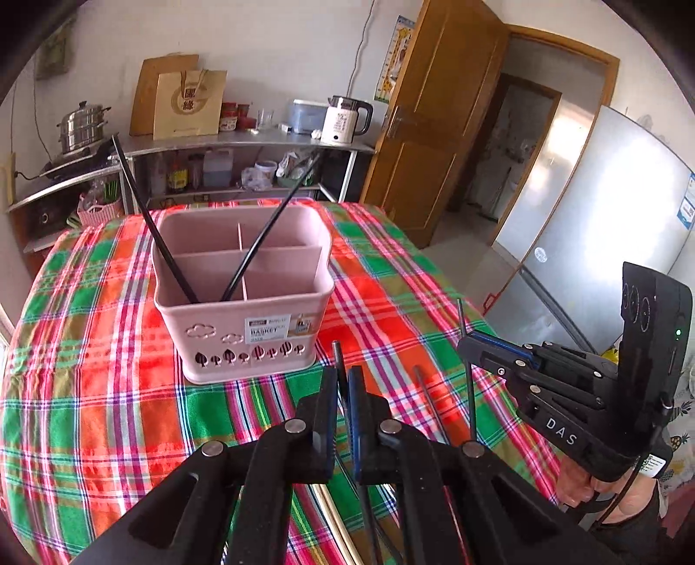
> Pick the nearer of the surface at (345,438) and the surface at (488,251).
the surface at (345,438)
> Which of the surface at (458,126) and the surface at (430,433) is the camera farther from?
the surface at (458,126)
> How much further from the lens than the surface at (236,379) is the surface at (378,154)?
~0.925 meters
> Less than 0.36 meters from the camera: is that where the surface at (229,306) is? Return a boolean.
true
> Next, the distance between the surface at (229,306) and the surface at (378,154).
~1.271 meters
